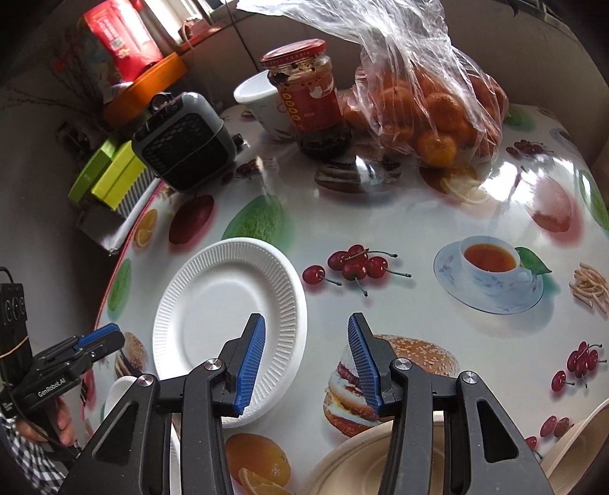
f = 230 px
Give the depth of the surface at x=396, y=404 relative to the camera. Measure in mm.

Somewhere near 61 mm.

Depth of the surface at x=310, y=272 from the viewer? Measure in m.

About 0.196 m.

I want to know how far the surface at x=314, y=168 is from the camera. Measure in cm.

About 25.3 cm from the camera.

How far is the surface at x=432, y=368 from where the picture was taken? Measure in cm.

I'd say 13.2 cm.

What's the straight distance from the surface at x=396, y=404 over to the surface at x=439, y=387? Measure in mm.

Approximately 20 mm.

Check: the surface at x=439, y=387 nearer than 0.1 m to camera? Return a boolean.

True

